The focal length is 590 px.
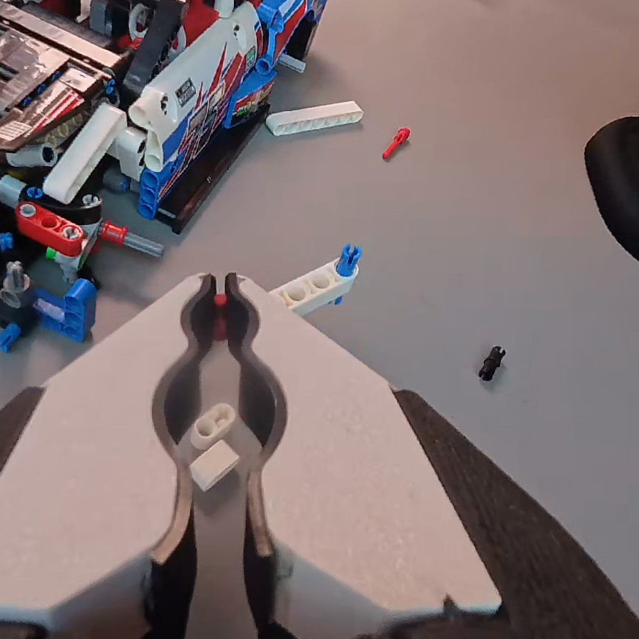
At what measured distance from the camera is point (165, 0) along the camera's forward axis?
0.201 metres

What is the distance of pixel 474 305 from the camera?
26.2 centimetres

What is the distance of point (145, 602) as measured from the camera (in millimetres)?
66

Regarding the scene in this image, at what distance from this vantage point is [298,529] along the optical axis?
0.073 m

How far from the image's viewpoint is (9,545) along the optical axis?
6.4cm

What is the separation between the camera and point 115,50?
0.202 m

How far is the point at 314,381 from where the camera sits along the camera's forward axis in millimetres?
99
